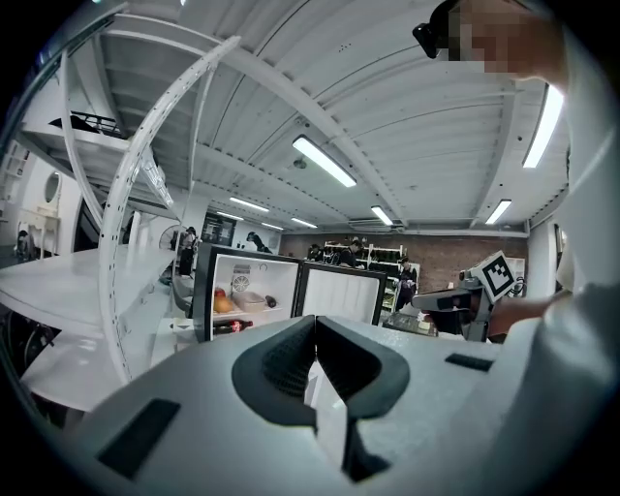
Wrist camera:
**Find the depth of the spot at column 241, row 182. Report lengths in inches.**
138.6 in

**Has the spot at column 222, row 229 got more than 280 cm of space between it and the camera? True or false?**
true

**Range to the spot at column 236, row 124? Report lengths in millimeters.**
1605 mm

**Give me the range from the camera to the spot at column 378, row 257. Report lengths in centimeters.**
435.3 cm

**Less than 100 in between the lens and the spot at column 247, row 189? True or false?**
false

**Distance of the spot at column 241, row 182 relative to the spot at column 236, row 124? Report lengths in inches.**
81.8 in

